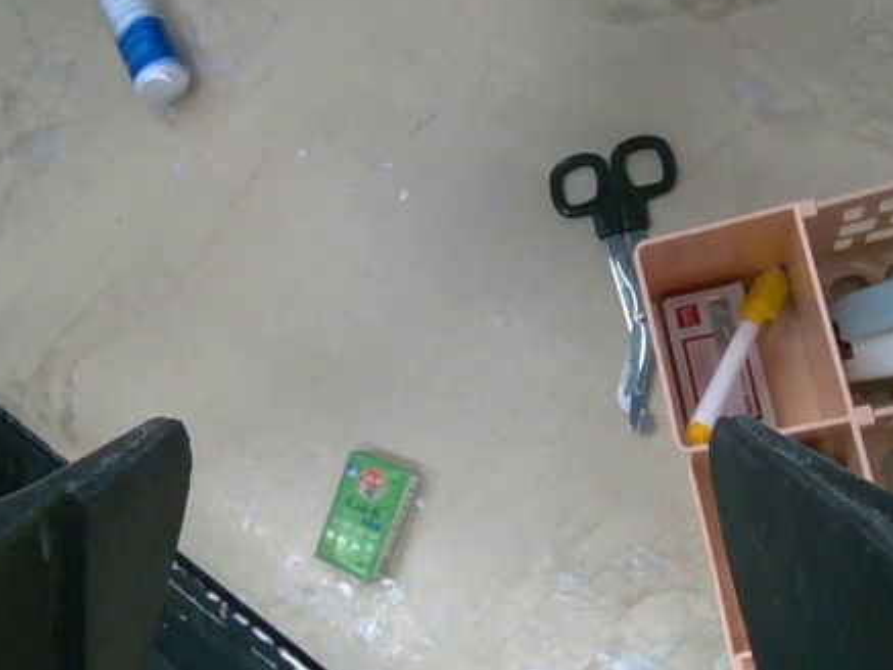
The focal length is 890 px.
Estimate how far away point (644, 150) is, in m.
0.448
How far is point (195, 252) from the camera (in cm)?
52.3
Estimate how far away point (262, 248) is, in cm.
50.9
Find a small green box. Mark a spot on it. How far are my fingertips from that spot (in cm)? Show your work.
Where the fingertips would meet: pixel (448, 432), depth ≈ 15.0 cm
Small green box: pixel (379, 485), depth ≈ 44.0 cm
Forward = object depth - fingertip depth = 44.0 - 15.0 = 29.0 cm
Right of the fingertips ≈ -3.8 cm
Down from the fingertips ≈ 5.6 cm
Straight-line distance = √(forward² + right² + down²) = √(29.0² + (-3.8)² + 5.6²) = 29.8 cm
